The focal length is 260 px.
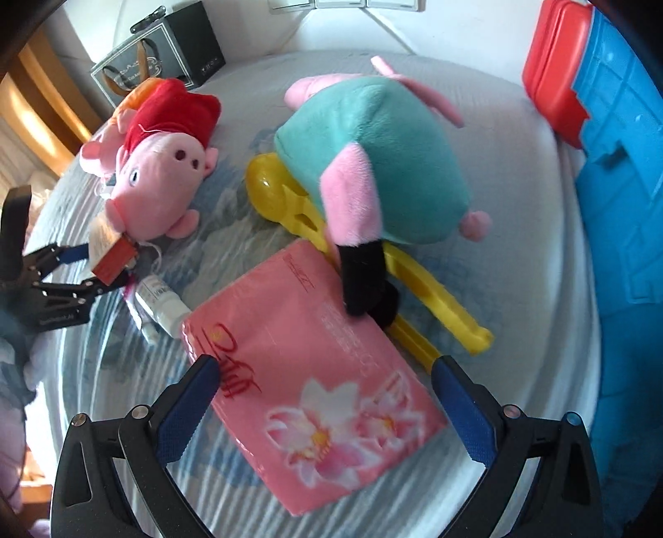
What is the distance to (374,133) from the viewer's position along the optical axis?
0.282 feet

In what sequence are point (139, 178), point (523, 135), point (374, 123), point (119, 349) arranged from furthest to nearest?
point (523, 135) → point (119, 349) → point (139, 178) → point (374, 123)

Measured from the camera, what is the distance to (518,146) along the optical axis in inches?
7.75

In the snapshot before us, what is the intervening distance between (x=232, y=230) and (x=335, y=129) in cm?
13.1

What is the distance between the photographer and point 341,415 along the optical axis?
94 mm

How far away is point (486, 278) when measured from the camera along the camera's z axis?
0.16m

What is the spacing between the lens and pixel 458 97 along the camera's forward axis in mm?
234

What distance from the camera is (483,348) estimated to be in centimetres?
10.1

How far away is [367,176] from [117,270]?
19.5 centimetres

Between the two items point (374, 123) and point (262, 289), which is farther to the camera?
point (262, 289)

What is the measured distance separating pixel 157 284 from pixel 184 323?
73 mm

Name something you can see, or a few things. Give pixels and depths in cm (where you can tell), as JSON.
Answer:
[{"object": "blue crate", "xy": [622, 206]}, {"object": "teal-dressed plush", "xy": [373, 157], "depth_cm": 8.8}, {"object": "pink tissue pack", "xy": [314, 372], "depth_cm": 10.1}]

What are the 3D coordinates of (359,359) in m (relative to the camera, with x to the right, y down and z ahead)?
(0.014, 0.031, 0.102)

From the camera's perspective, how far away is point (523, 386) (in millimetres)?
124

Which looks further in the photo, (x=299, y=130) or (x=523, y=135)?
(x=523, y=135)

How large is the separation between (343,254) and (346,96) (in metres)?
0.07

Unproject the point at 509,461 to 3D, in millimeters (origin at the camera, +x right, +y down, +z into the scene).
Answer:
(48, 47, 41)

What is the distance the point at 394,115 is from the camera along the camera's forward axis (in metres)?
0.09
